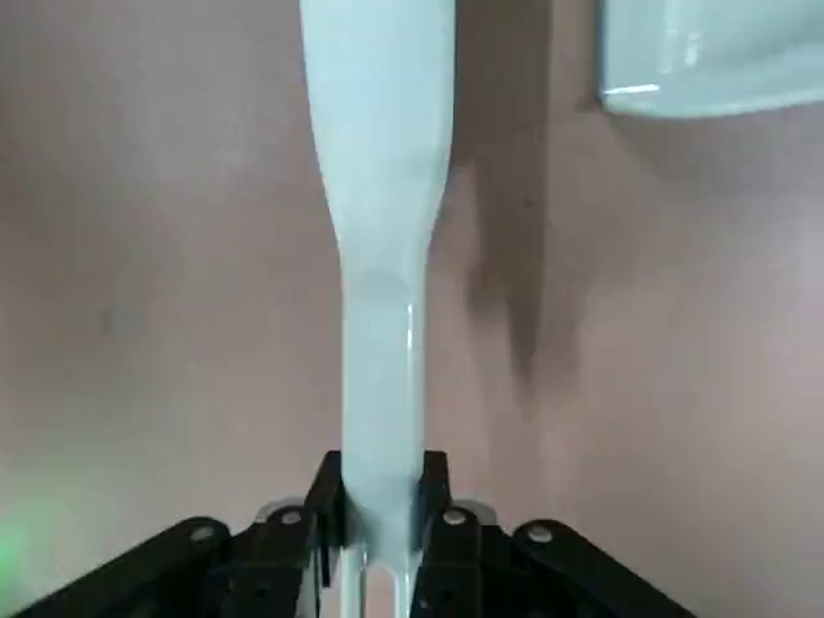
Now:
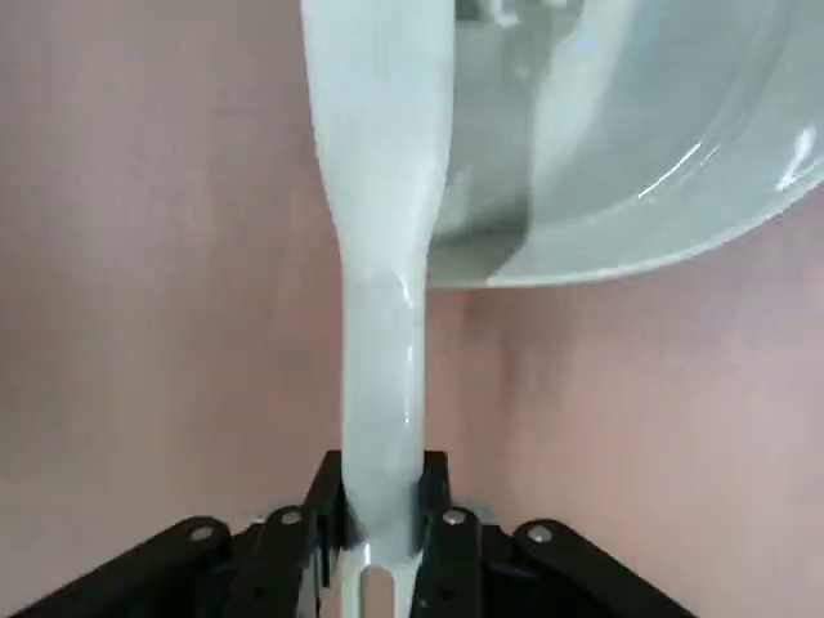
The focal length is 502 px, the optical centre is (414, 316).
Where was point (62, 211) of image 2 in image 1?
[185, 103]
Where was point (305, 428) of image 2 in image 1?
[467, 328]
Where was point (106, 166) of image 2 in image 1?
[227, 39]
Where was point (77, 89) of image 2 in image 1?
out of view
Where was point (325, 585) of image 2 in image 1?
on the gripper
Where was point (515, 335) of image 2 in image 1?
[727, 190]
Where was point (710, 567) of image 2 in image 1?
out of view
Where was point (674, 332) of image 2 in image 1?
out of view
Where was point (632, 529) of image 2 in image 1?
out of view
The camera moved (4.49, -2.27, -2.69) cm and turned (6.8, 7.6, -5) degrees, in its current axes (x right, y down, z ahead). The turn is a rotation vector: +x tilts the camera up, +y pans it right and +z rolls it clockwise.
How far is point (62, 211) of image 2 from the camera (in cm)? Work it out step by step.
Match in image 1: (185, 103)
Lens distortion: small
With the camera's turn undone = (185, 103) rotated by (-6.8, -7.6, 5) degrees = (130, 136)
Disparity in y = 136 - 211 = -75 px
Pixels from centre = 136 - 316 = -180 px
Depth = (focal length * move down - pixels from centre * move ahead) / disparity = (502 * (-2.27) - (-180) * (-2.69)) / (-75) = (-1139.54 - 484.2) / (-75) = -1623.74 / (-75) = 21.6 cm
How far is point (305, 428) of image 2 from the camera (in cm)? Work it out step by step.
Match in image 1: (467, 328)
Lens distortion: small
With the camera's turn undone = (467, 328) rotated by (-6.8, -7.6, 5) degrees = (397, 390)
Disparity in x = 397 - 305 = 92 px
Pixels from centre = 397 - 414 = -17 px
Depth = (focal length * move right - pixels from centre * move ahead) / disparity = (502 * 4.49 - (-17) * (-2.69)) / 92 = (2253.98 - 45.73) / 92 = 2208.25 / 92 = 24.0 cm
